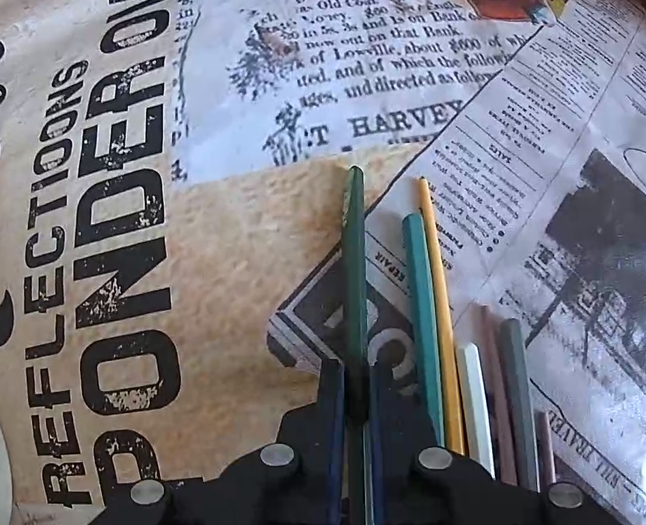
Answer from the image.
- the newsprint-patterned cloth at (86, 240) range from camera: 14.9 cm
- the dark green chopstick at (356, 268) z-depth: 13.5 cm
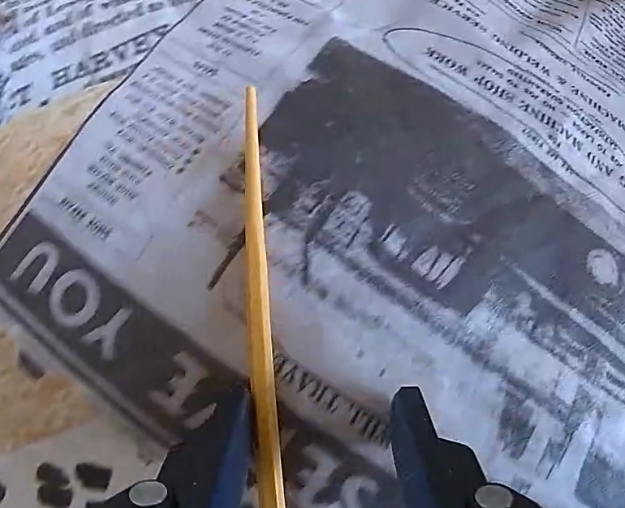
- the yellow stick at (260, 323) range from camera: 12.9 cm
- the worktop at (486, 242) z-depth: 14.6 cm
